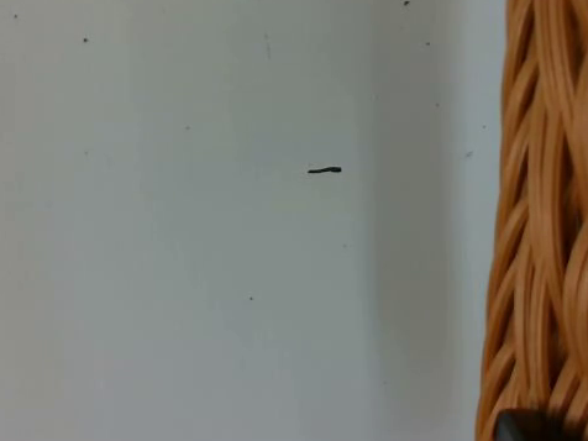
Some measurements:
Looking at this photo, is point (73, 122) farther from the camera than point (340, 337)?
no
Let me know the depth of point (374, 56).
roughly 29.7 cm
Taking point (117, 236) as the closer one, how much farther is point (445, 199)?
roughly 5.8 cm
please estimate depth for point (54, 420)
roughly 26.2 cm
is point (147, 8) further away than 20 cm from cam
yes
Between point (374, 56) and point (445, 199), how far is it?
roughly 6.8 cm
